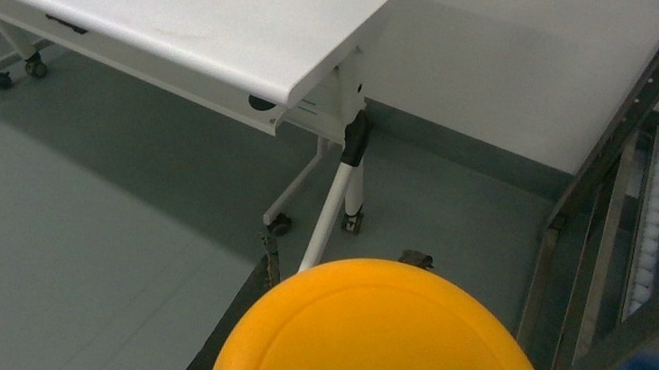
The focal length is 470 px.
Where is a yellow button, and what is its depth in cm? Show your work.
Pixel: (359, 346)
Edges: (224, 346), (517, 346)
Span in pixels = 517 - 224 = 293 px
Physical span ≈ 4.6 cm
Depth = focal length · physical span / span in pixels = 470 · 4.6 / 293 = 7.4 cm
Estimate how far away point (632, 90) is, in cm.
88.9
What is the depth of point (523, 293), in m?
1.112
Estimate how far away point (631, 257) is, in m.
0.843
